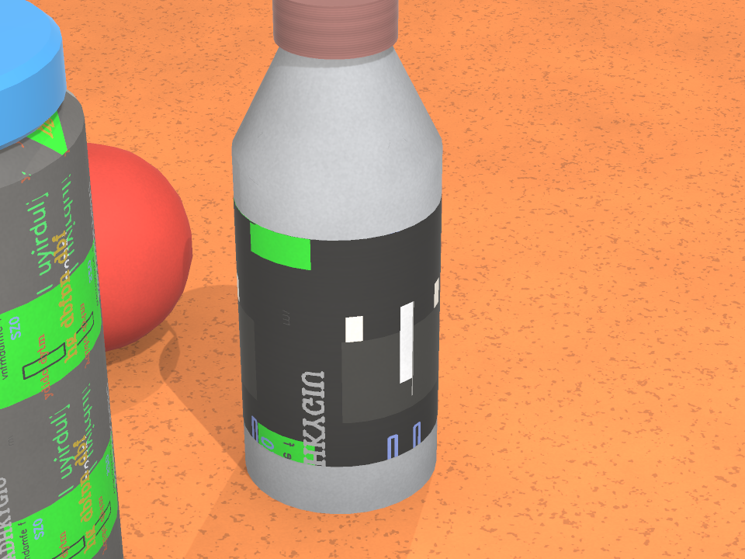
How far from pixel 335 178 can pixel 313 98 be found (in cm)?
1.9

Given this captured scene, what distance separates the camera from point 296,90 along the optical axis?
411mm

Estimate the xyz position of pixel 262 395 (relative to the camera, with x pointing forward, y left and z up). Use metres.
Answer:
(0.448, 0.028, -0.030)

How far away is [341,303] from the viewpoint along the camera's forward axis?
42.5 cm

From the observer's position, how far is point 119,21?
30.46 inches

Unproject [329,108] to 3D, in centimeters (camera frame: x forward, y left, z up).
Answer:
(40.9, 1.0, 4.0)

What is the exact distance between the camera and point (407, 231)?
422 millimetres

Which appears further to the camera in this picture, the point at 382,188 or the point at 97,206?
the point at 97,206

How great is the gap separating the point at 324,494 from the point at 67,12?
395mm

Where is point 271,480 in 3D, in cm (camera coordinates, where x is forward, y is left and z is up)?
(45.9, 2.7, -5.3)

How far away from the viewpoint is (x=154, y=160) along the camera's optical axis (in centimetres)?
64.6

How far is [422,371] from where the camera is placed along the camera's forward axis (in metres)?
0.45

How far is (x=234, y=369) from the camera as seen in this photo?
0.52 meters

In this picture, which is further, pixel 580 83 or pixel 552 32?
pixel 552 32

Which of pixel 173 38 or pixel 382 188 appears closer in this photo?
pixel 382 188

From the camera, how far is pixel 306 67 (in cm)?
41.0

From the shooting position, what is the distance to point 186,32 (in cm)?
76.2

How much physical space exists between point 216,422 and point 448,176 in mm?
176

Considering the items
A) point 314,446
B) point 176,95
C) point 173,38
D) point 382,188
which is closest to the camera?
point 382,188

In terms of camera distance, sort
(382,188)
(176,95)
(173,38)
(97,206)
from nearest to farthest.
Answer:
1. (382,188)
2. (97,206)
3. (176,95)
4. (173,38)

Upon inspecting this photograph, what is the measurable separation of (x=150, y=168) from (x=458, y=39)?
269 millimetres

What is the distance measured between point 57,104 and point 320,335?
103 millimetres

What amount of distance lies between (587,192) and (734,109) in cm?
9.9
